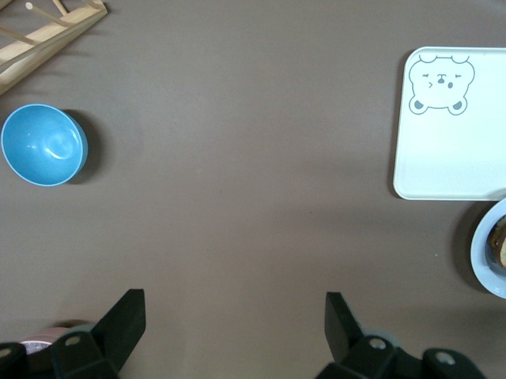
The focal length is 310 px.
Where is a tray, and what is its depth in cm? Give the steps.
Pixel: (451, 157)
Endpoints: (449, 47), (449, 199)
Apparent size = 199 - 47 = 152 px
True size ≈ 27.1 cm
Distance = focal length × true size / apparent size = 310 × 27.1 / 152 = 55.3 cm
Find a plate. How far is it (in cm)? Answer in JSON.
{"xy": [489, 272], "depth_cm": 57.6}
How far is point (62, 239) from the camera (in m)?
0.585
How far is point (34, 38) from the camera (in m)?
0.478
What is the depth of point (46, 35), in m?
0.482
